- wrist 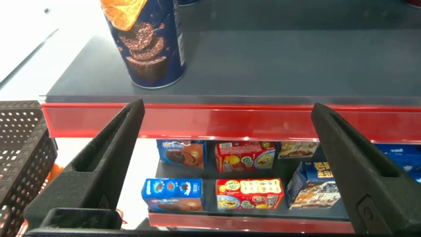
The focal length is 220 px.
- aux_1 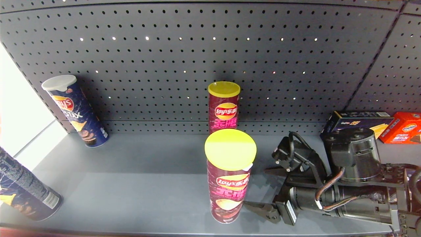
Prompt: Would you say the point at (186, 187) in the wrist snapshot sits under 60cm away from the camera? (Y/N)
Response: Y

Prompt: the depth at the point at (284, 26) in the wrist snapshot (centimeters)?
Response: approximately 29.9cm

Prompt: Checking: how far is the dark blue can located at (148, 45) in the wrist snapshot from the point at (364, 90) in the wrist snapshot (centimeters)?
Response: approximately 21.3cm

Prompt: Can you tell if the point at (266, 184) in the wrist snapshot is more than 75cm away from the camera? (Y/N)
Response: N

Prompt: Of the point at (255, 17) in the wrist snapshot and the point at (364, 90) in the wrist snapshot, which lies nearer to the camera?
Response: the point at (364, 90) in the wrist snapshot

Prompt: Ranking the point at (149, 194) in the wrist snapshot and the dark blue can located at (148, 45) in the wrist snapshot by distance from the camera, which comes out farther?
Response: the point at (149, 194) in the wrist snapshot

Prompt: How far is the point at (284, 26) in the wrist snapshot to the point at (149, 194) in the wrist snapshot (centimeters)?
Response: approximately 42.1cm

